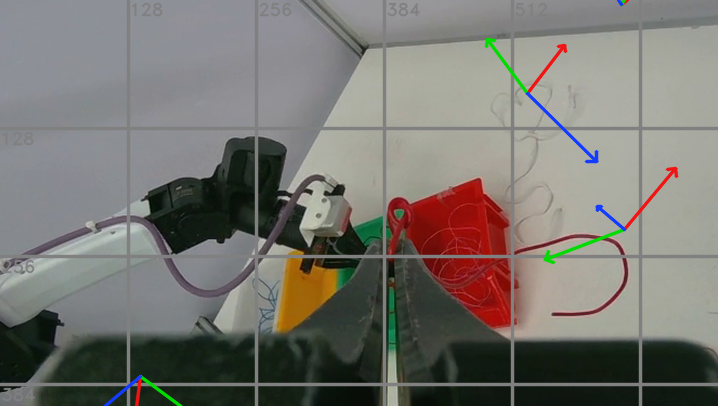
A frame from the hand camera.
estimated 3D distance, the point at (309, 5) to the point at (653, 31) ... 71 centimetres.
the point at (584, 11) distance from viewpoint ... 67 centimetres.
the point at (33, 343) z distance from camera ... 53 centimetres.
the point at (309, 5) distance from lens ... 105 centimetres.
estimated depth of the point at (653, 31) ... 60 centimetres.
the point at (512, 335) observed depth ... 55 centimetres.
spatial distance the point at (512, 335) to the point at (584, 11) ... 49 centimetres.
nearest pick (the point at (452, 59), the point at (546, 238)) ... The point at (546, 238).
